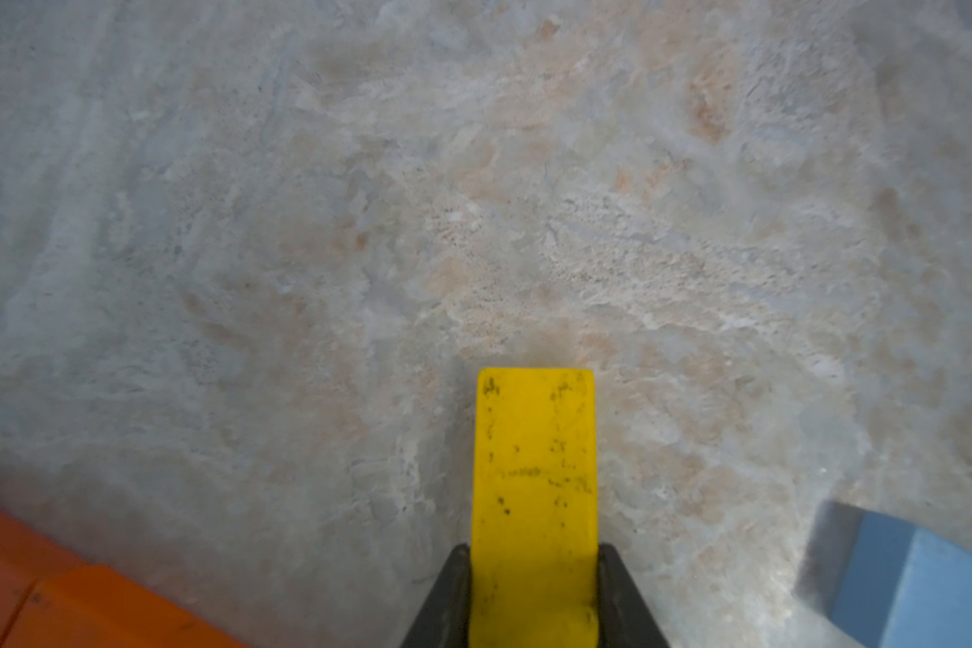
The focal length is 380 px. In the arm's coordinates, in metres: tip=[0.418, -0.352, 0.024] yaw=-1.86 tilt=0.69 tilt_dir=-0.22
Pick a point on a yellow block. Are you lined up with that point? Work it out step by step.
Yellow block: pixel (535, 458)
Where the gripper would land if it went straight down: (535, 560)
Offset right in the image ≈ 0.000 m
Offset up in the image ≈ 0.024 m
Image right, in the arm's axes = (cos(yaw), sin(yaw)) = (cos(-1.86), sin(-1.86)) = (-0.285, -0.958)
Image up, in the arm's axes = (-sin(yaw), cos(yaw)) = (0.958, -0.285)
Move = offset right × image right + offset up × image up = 0.000 × (-0.285, -0.958) + 0.024 × (0.958, -0.285) = (0.023, -0.007) m
Target = tip + move = (0.418, -0.352) + (0.023, -0.007) = (0.441, -0.359) m
Length of the move = √(0.023² + (-0.007)²) = 0.024 m
Lined up (within 0.02 m)? 0.024 ≥ 0.02, so no
